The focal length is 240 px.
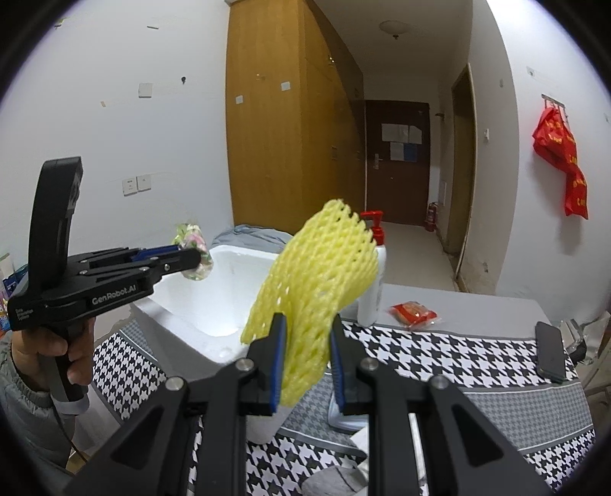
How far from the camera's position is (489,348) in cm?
29.8

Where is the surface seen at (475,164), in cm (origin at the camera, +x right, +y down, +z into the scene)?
(142.9, -80.6, 146.8)

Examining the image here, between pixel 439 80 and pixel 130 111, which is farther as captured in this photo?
pixel 439 80

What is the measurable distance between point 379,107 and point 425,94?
818 mm

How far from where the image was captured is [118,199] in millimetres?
840

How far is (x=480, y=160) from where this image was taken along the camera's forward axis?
4.430 feet

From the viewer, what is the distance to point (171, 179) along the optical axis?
1.13 m

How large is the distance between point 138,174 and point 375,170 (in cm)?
341.4

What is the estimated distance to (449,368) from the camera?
0.28 meters

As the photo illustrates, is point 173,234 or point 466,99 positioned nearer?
point 173,234

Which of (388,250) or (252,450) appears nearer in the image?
(252,450)

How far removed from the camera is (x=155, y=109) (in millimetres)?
877

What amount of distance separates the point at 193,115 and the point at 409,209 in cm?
339.7

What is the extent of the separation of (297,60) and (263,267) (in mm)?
1468

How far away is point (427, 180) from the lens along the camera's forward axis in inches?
126.87

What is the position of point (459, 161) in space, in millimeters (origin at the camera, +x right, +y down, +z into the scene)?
(1719, -1099, 2048)

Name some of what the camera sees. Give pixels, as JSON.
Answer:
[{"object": "yellow foam net sleeve", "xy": [317, 282]}]

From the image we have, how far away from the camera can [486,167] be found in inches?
48.73
